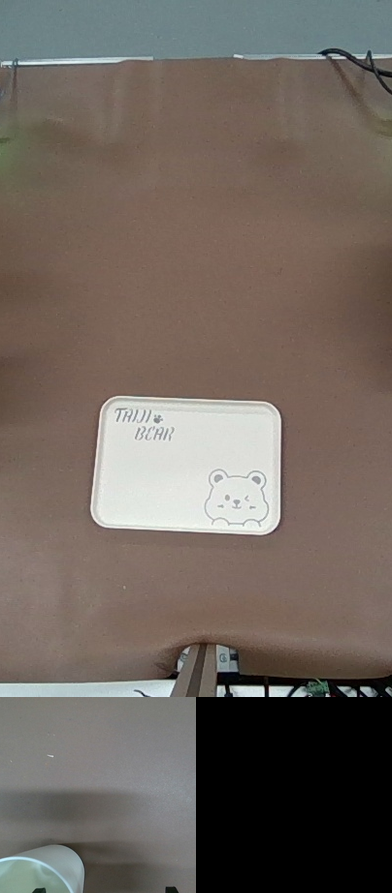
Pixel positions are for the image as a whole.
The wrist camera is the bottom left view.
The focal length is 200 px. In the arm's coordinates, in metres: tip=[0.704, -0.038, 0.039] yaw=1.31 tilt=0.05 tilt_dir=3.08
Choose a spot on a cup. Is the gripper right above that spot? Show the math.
Cup: at (13, 889)
Going straight down, the gripper lands at: (108, 872)
Error right in the picture ≈ -0.082 m
Error up in the picture ≈ -0.003 m
Picture right, in the arm's axes = (cos(yaw), sin(yaw)) = (cos(1.31), sin(1.31)) = (0.258, 0.966)
Picture up, in the arm's axes = (-sin(yaw), cos(yaw)) = (-0.966, 0.258)
Move = error right * picture right + error up * picture up = -0.082 * (0.258, 0.966) + (-0.003) * (-0.966, 0.258) = (-0.018, -0.080) m
New position = tip + move = (0.704, -0.038) + (-0.018, -0.080) = (0.686, -0.118) m
Length of the move = sqrt((-0.018)^2 + (-0.080)^2) = 0.082 m
Lined up (within 0.02 m)? 0.082 >= 0.02, so no
